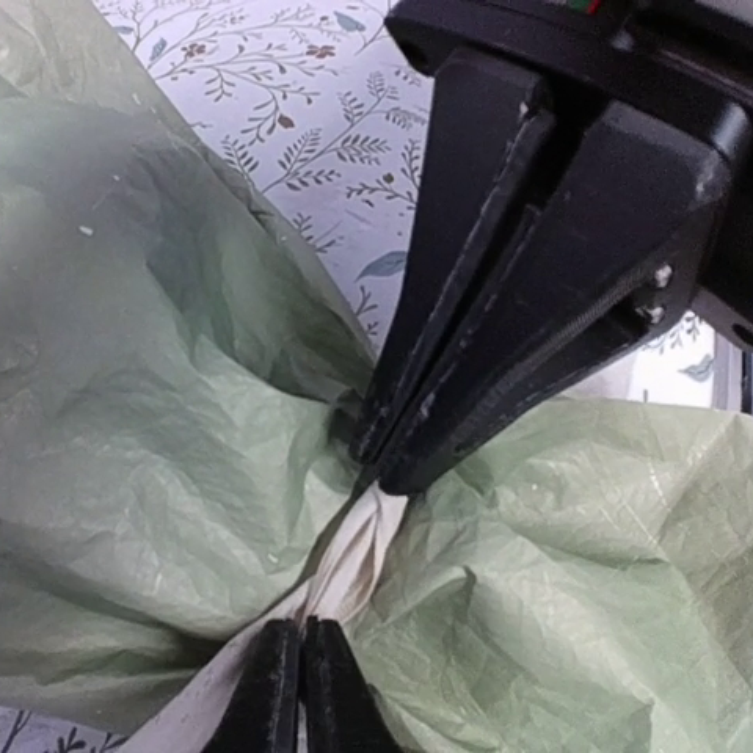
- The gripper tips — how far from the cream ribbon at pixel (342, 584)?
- 0.014 m
